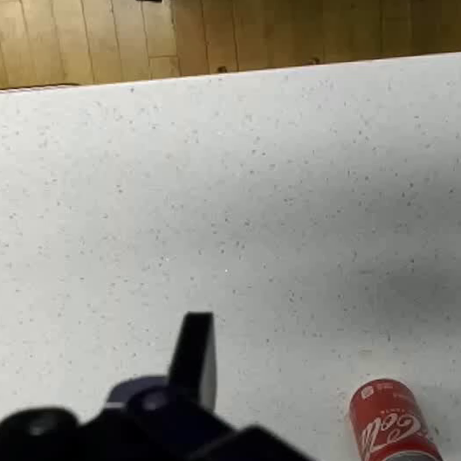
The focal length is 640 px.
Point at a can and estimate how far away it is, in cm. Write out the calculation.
Location: (397, 450)
Opposite edges: (356, 441), (426, 421)
Size in the image = √((426 - 356)² + (441 - 421)²) = 73 px
Physical size ≈ 5.4 cm
Depth = focal length · physical size / size in the image = 640 · 5.4 / 73 = 47.3 cm
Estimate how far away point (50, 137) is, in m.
0.47
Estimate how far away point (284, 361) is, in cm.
53.0
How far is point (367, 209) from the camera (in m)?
0.49
